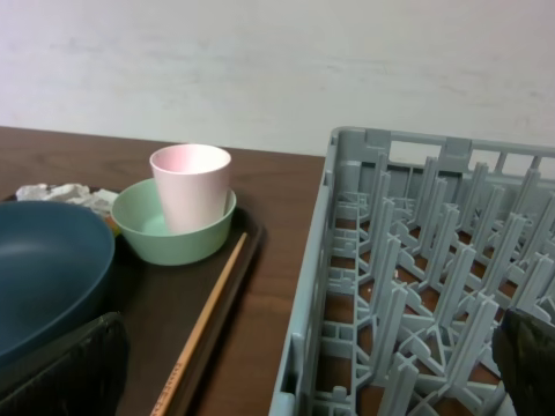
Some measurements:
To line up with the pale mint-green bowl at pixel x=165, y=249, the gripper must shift left.
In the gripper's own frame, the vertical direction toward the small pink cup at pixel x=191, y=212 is down.
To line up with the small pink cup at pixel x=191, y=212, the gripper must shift left.
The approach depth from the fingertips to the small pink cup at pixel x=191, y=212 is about 247 millimetres.
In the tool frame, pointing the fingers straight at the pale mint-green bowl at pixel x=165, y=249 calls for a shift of 126 millimetres left and 103 millimetres down.
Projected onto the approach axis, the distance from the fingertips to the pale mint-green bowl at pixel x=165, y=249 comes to 217 millimetres.
